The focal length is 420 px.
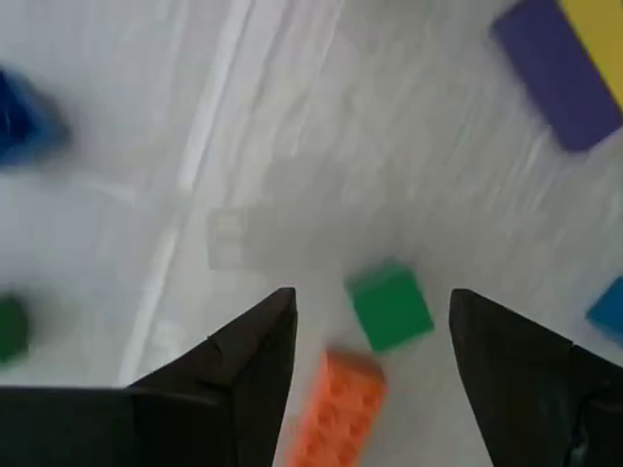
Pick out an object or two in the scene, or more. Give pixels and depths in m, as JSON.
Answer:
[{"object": "orange block", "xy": [330, 405], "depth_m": 0.201}, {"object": "small green cube", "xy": [388, 308], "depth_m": 0.192}]

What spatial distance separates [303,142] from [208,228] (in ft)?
0.206

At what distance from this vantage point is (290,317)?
9.5cm

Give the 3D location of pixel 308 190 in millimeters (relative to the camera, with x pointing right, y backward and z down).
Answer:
(-1, -207, -21)

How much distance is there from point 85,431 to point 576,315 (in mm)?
248

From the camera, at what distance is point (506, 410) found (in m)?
0.075

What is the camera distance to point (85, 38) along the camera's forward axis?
194mm

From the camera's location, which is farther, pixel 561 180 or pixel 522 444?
pixel 561 180

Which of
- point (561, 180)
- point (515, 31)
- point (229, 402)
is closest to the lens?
point (229, 402)

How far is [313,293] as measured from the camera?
21.4 cm

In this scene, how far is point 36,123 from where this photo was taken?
175 millimetres

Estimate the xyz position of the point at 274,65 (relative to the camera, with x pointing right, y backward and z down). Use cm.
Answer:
(-1.7, -19.9, -7.9)

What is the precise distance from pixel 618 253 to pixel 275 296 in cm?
20.8

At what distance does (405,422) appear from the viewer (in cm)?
22.5

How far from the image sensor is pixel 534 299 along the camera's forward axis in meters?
0.219

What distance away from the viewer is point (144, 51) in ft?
0.644

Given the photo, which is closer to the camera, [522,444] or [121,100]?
[522,444]

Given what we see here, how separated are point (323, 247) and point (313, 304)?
0.030 metres
